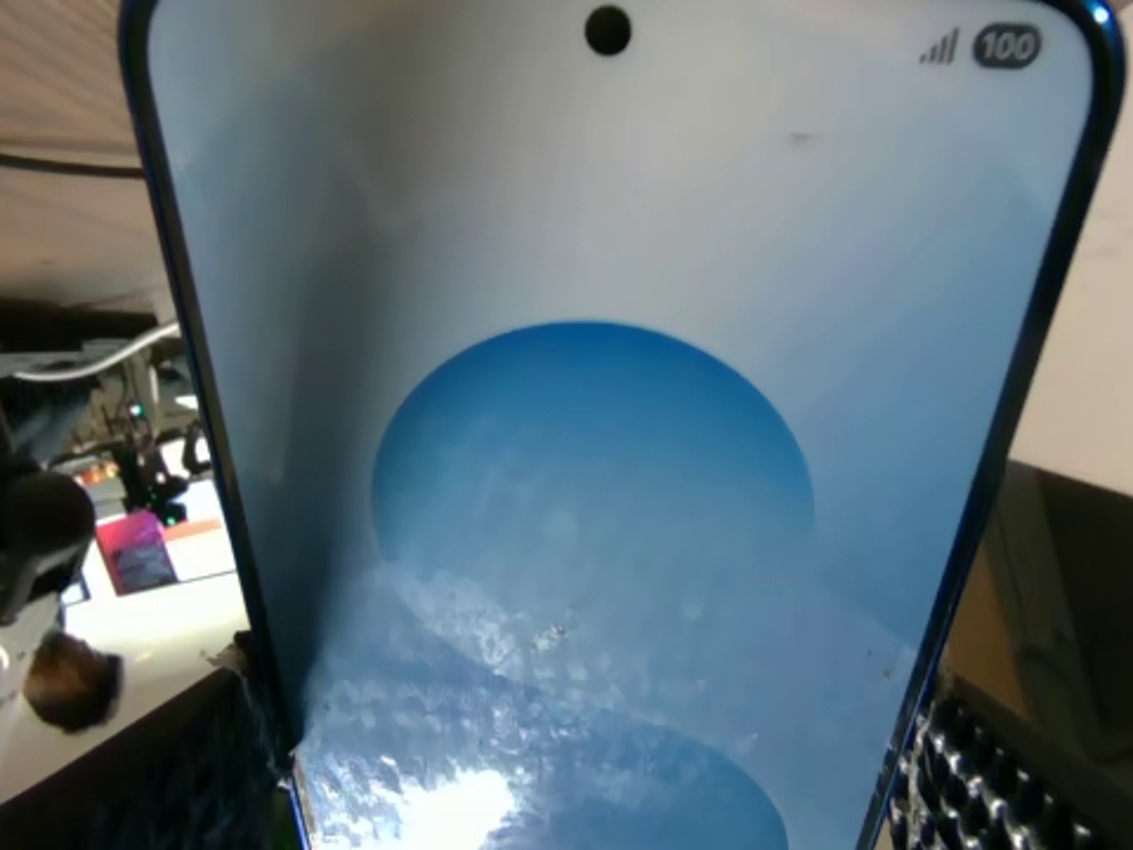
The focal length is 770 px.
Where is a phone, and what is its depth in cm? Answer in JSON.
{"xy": [621, 258], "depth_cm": 6.3}
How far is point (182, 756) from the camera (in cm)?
7.2
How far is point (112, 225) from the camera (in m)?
0.375
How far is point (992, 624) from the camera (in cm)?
93.1
